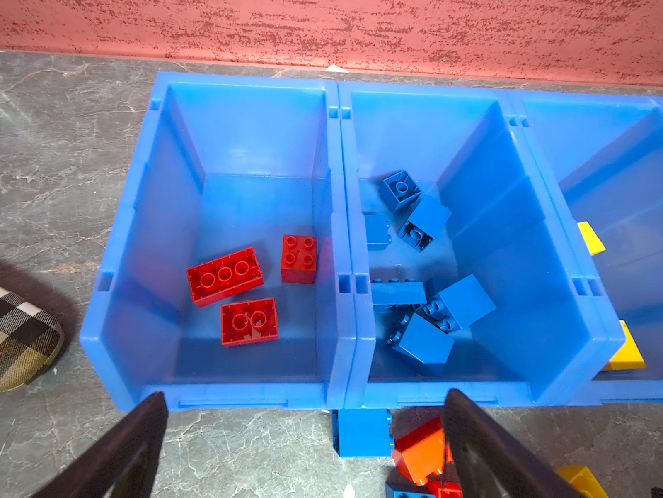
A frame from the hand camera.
Question: At what distance from the camera does point column 166, row 24 appear, in inches?
Answer: Estimated at 14.6 inches.

Question: At what distance from the camera does point column 357, row 85 appear, in inches?
Answer: Estimated at 9.5 inches.

Question: At what distance from the camera does point column 73, row 20 appear, in inches?
Answer: Estimated at 13.9 inches.

